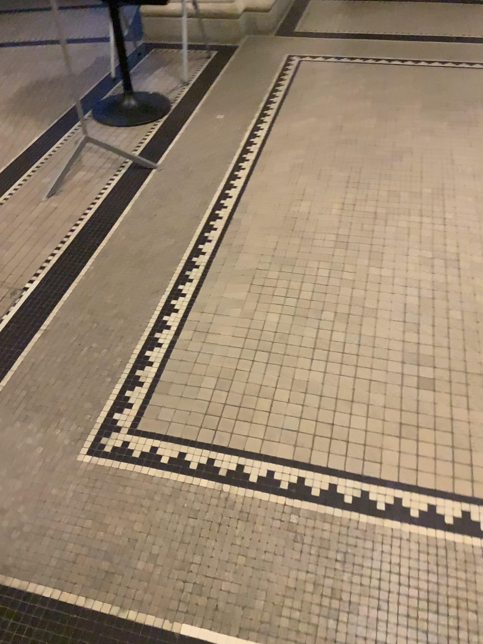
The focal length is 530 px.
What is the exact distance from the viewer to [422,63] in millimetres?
3297

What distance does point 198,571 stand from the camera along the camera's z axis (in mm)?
1178

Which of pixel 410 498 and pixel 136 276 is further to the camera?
pixel 136 276

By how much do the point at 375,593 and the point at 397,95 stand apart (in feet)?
8.65

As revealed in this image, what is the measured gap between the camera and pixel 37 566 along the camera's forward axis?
3.93 ft

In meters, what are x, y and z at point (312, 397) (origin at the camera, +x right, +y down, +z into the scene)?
(0.20, 0.23, 1.50)

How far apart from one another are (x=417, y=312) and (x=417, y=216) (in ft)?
1.83

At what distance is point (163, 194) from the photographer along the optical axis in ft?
7.60

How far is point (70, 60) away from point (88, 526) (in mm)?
3264

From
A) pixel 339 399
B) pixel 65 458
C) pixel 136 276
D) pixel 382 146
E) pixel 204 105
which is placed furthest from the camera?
pixel 204 105

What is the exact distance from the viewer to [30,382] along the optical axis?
5.17 feet

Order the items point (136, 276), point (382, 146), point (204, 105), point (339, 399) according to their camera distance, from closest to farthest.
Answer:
1. point (339, 399)
2. point (136, 276)
3. point (382, 146)
4. point (204, 105)

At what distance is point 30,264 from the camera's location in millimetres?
1986

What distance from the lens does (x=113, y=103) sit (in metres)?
3.00

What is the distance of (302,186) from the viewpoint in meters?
2.31

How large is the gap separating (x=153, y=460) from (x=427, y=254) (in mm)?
1229

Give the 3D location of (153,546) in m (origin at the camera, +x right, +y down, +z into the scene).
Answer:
(-0.20, 0.53, 1.22)

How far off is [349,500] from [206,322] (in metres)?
0.73

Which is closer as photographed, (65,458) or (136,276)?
(65,458)

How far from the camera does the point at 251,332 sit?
170 centimetres

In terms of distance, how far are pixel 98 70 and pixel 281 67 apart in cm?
117

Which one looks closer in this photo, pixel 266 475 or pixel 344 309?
pixel 266 475

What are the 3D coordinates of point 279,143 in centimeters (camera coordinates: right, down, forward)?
(19, -84, 261)
